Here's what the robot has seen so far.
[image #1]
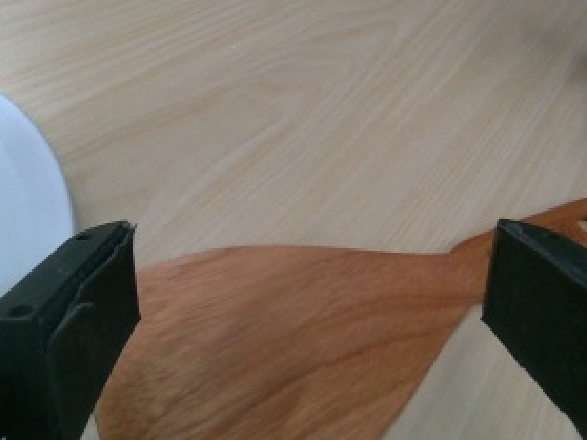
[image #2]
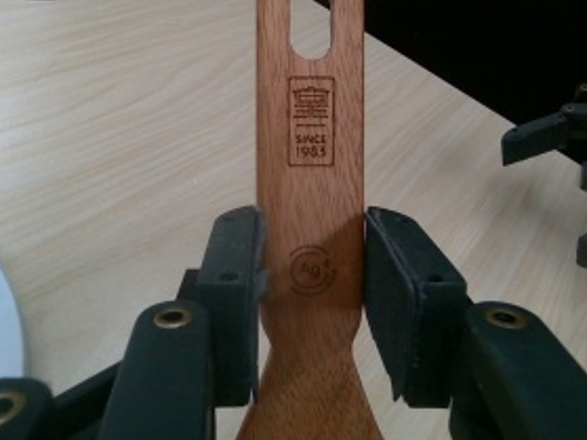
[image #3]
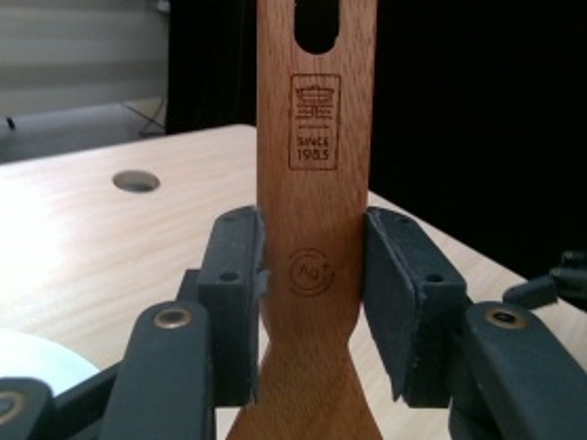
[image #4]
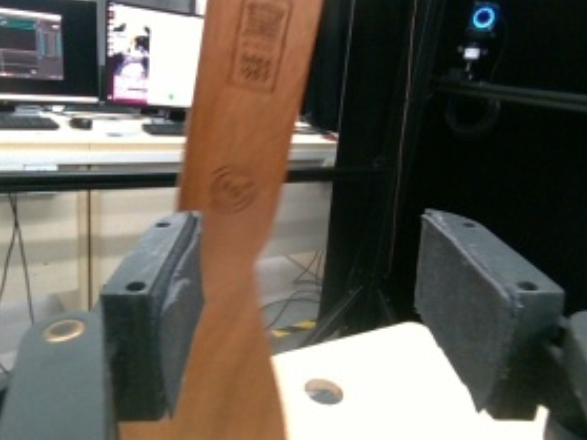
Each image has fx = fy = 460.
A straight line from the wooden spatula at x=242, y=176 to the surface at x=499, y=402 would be 106 millimetres long.
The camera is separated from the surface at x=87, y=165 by 1254 millimetres.
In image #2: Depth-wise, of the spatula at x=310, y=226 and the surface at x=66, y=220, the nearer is the spatula at x=310, y=226.
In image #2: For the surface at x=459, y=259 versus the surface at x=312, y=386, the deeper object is the surface at x=459, y=259.
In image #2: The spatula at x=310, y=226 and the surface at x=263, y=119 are 25 millimetres apart.
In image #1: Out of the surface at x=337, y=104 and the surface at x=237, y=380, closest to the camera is the surface at x=237, y=380.
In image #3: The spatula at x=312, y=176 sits 95 millimetres from the camera.
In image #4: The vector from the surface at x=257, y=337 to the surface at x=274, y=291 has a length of 1899 millimetres.
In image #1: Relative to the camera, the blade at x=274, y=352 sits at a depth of 140 millimetres.
